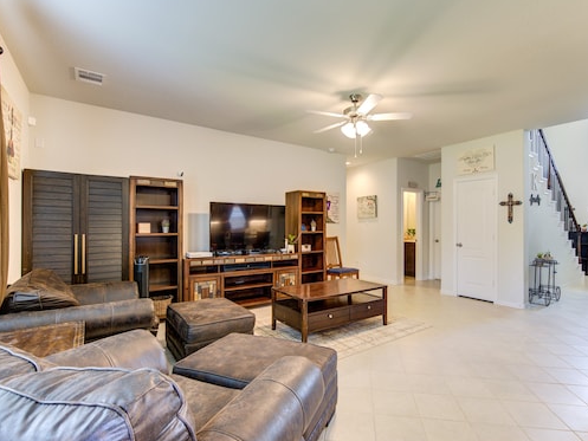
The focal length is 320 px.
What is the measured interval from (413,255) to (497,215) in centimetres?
262

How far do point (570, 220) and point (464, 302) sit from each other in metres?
3.94

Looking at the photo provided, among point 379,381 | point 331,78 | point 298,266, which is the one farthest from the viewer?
point 298,266

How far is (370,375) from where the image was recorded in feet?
8.23

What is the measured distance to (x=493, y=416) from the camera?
193 centimetres

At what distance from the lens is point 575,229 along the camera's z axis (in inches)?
264

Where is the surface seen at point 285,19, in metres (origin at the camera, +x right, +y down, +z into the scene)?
(-0.05, -1.41, 2.30)

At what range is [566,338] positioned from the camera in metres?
3.21

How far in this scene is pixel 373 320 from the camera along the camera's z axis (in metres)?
3.90

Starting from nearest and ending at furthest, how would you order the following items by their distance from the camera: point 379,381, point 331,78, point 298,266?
point 379,381
point 331,78
point 298,266

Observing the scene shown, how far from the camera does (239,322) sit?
106 inches

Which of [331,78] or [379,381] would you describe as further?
[331,78]

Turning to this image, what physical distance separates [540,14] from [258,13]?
6.28 ft

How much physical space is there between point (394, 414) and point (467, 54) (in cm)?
282

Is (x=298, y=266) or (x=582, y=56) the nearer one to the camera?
(x=582, y=56)

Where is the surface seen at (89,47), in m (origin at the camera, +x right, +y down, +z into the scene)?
(-1.68, -1.42, 2.78)

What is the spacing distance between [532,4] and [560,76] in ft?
4.38

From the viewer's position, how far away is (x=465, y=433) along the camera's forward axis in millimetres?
1789

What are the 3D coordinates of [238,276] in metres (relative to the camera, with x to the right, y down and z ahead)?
(-0.78, 0.80, 4.60)

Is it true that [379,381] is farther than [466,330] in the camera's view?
No

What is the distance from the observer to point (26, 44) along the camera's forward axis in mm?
2778

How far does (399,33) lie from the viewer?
7.82 ft

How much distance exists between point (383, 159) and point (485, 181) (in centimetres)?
217
